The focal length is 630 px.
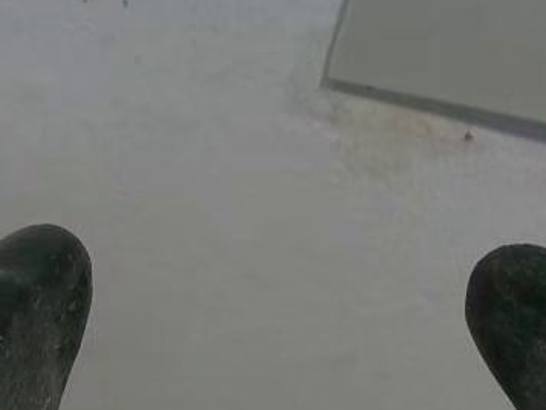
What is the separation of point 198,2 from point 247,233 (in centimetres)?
15.3

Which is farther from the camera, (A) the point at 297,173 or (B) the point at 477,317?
(A) the point at 297,173

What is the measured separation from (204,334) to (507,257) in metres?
0.378

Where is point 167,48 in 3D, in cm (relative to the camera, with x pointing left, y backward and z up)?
(6.4, -37.4, 9.5)

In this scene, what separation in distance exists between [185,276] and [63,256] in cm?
35.0

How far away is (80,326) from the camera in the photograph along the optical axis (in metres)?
0.097

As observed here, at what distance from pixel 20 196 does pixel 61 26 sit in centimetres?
12.1

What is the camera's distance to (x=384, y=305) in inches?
17.41

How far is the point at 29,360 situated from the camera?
2.89 inches

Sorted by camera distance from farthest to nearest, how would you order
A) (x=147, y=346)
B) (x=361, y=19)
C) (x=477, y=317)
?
1. (x=147, y=346)
2. (x=361, y=19)
3. (x=477, y=317)

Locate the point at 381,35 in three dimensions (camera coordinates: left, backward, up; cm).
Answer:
(-6.3, -36.4, 9.8)

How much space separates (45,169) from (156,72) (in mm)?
103

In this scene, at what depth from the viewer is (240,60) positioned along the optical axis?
375 millimetres

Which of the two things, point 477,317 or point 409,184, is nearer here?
point 477,317

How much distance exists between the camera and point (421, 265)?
0.428 m

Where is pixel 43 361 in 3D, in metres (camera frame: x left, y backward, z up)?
(0.030, -0.079, -0.021)

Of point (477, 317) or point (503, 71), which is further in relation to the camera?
point (503, 71)

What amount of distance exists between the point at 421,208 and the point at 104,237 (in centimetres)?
21.6

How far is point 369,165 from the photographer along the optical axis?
1.312ft

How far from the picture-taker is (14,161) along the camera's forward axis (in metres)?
0.407

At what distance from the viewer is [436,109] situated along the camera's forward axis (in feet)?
1.252

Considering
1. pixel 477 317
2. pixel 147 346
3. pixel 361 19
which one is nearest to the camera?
pixel 477 317

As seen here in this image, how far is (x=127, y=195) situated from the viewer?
1.357 feet
